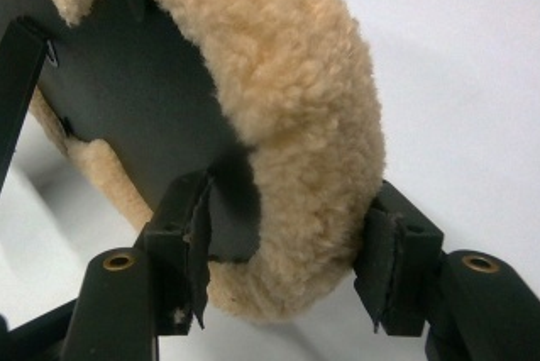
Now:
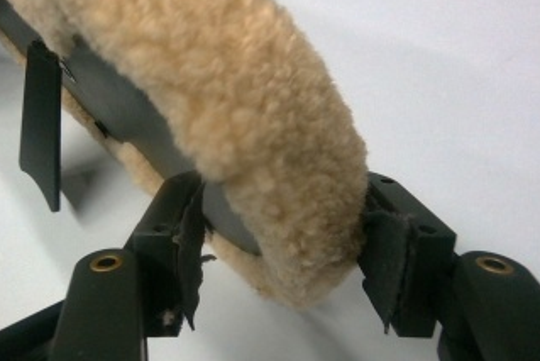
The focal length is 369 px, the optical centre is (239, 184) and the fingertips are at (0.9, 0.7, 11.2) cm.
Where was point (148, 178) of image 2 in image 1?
[114, 179]
